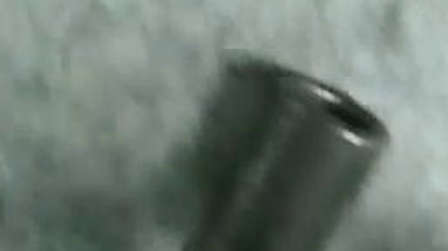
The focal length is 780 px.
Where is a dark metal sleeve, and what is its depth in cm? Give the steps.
Location: (290, 147)
Endpoints: (196, 157), (329, 233)
Apparent span = sqrt((329 - 196)**2 + (233 - 157)**2) = 153 px
Actual span ~ 2.3 cm
Distance = focal length * actual span / apparent span = 780 * 2.3 / 153 = 11.7 cm
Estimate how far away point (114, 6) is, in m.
0.110
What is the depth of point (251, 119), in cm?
11.6
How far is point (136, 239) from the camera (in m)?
0.125
